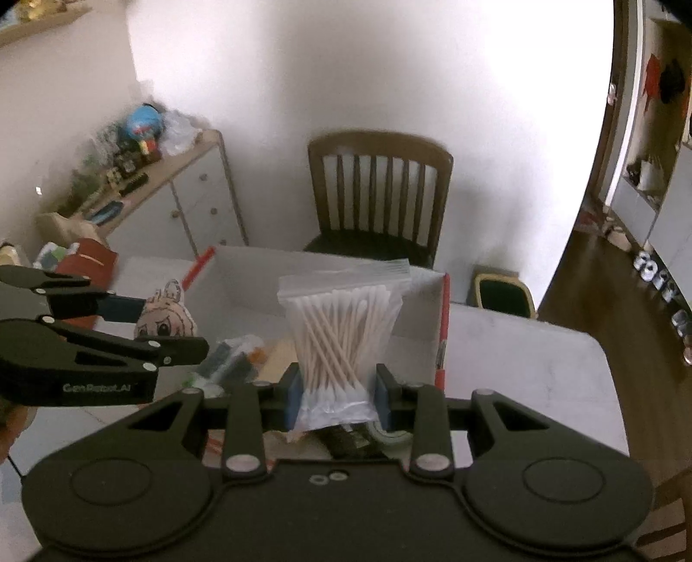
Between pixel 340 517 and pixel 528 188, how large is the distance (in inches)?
44.80

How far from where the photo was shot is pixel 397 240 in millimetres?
1102

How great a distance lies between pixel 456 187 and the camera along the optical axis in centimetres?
98.0

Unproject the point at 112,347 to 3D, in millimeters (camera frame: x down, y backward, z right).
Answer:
(25, -124, -108)

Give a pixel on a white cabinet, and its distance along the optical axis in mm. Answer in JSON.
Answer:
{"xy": [190, 199], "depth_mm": 923}

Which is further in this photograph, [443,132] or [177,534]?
[443,132]

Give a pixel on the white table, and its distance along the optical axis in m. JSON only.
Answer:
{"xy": [519, 346], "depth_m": 0.367}

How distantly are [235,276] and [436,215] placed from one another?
755 mm

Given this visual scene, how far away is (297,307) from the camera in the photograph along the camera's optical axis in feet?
0.509

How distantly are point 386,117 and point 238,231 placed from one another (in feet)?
2.401

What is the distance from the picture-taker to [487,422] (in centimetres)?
7.1

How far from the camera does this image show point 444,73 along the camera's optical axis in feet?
2.380

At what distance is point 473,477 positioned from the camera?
0.050 meters

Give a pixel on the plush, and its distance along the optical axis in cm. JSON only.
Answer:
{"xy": [167, 318], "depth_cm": 18.7}

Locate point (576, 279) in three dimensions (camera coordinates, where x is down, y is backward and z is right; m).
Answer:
(-0.092, -1.556, 1.434)

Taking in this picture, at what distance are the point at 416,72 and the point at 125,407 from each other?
3.343 feet

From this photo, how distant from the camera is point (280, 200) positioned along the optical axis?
46.31 inches

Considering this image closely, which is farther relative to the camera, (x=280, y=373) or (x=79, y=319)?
(x=79, y=319)

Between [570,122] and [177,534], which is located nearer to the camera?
[177,534]

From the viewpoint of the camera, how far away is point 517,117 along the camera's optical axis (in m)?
0.750
